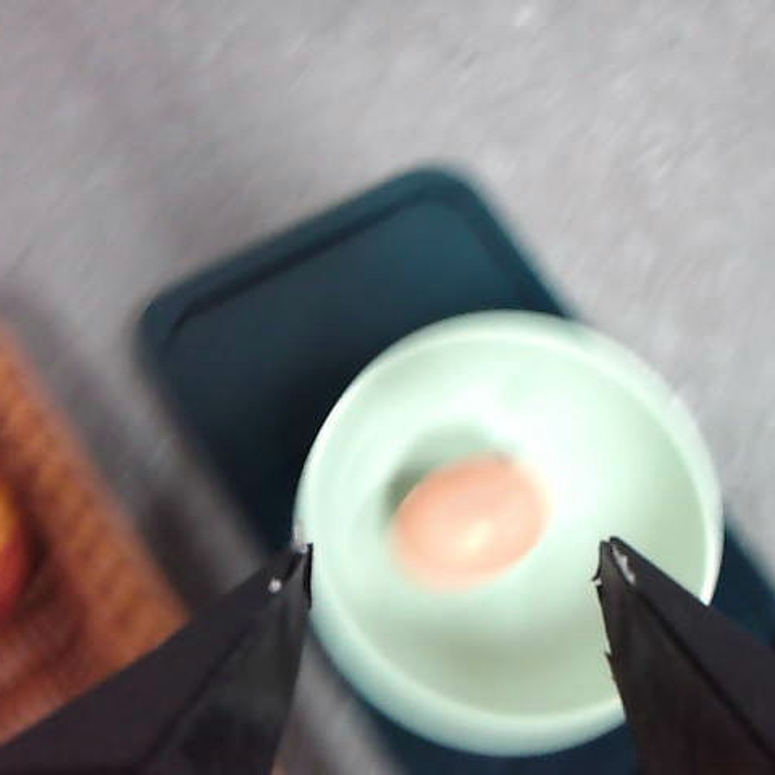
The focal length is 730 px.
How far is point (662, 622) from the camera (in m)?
0.097
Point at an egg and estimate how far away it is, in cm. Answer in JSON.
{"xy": [472, 517], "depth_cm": 28.8}
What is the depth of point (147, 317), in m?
0.298
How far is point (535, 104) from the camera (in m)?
0.361
